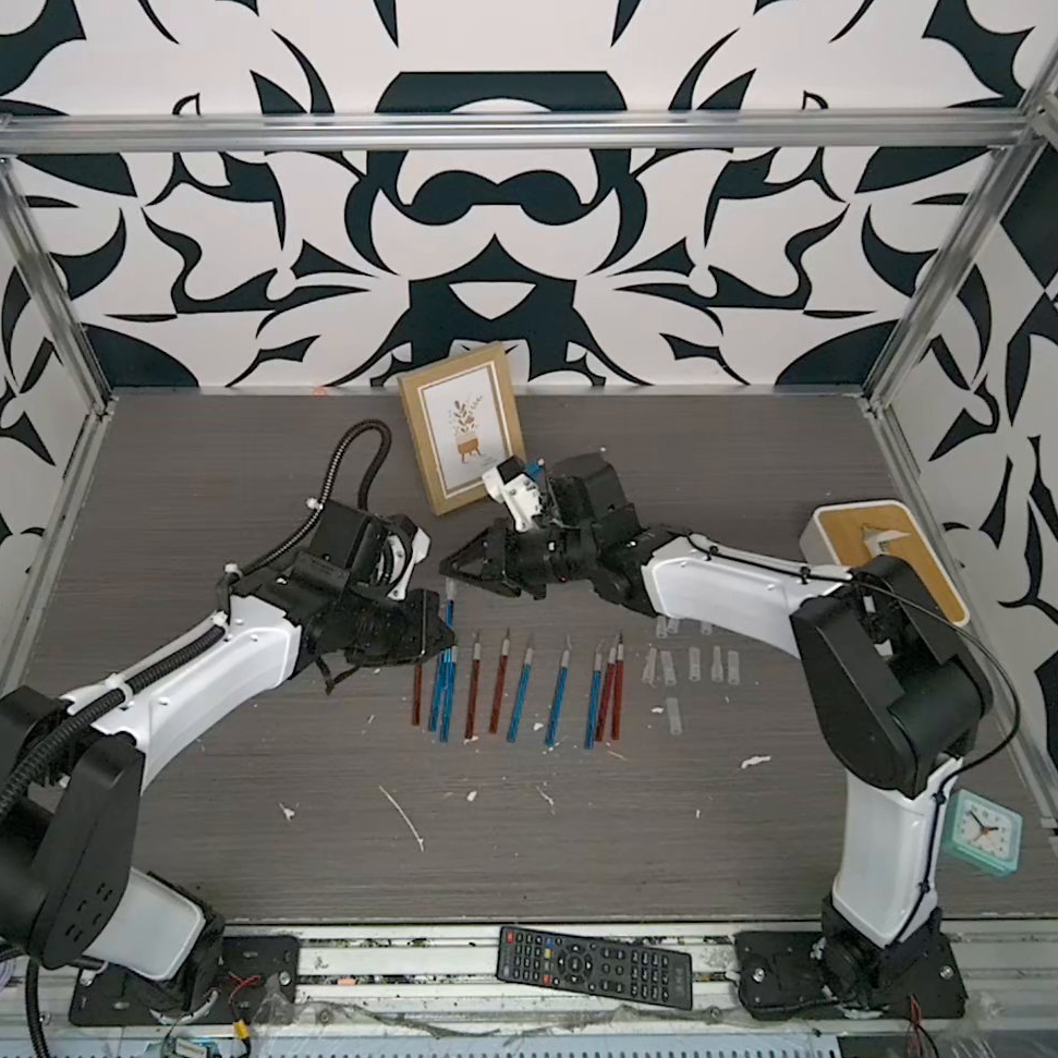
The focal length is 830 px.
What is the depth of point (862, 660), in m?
0.52
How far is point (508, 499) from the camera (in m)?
0.88
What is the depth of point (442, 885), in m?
0.81
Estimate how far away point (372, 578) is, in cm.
72.3
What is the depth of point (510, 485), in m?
0.88
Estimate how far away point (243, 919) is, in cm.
79.3
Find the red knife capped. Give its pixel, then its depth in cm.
(495, 710), 92.2 cm
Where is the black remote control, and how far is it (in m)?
(535, 956), 0.761 m
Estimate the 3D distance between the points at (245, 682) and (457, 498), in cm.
54.7
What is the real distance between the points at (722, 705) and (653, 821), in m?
0.16
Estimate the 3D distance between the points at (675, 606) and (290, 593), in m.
0.32
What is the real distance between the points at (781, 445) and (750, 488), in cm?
13.5
